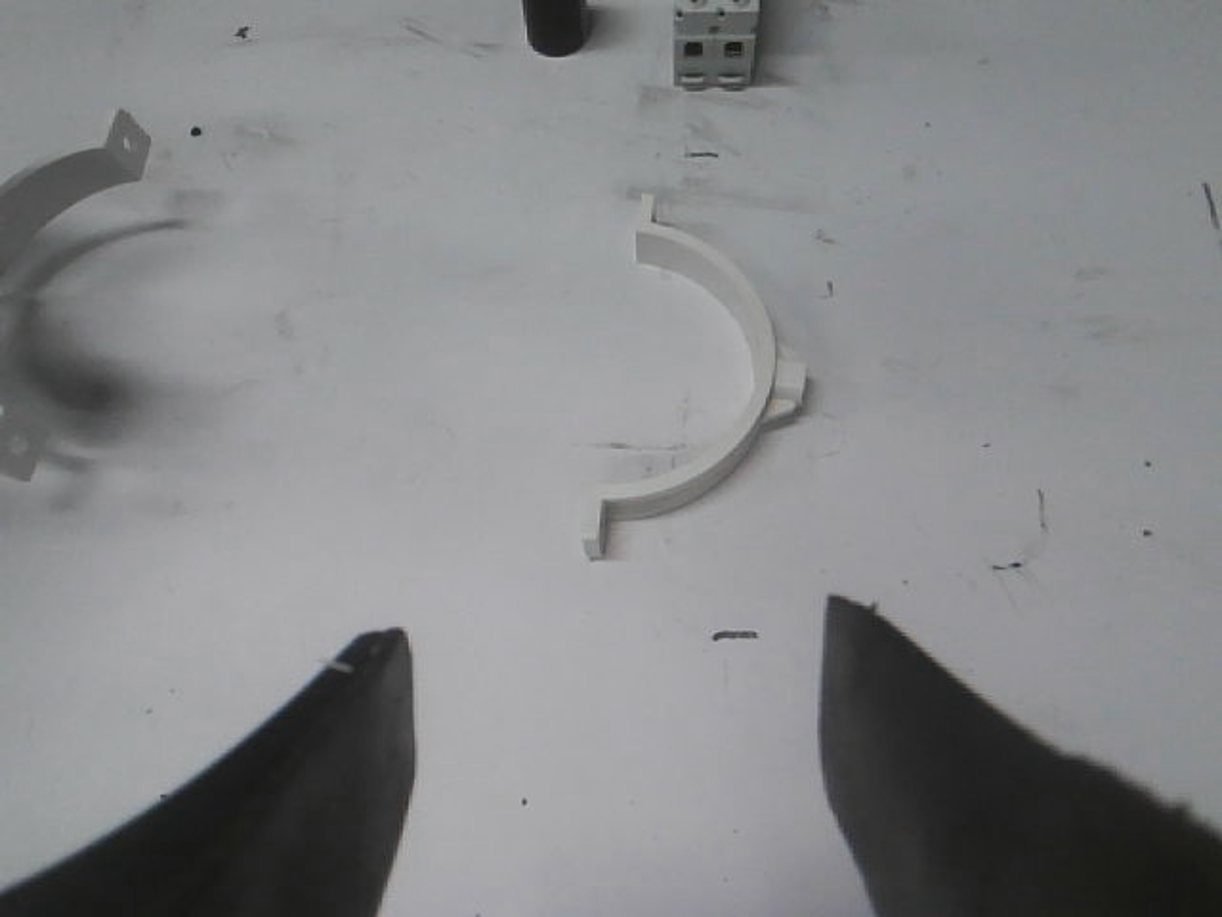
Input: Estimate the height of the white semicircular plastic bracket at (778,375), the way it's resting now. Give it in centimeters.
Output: 1.7 cm.
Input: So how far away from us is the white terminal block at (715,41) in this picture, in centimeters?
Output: 41.0 cm.
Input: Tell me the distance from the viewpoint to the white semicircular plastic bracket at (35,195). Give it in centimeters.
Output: 37.6 cm.
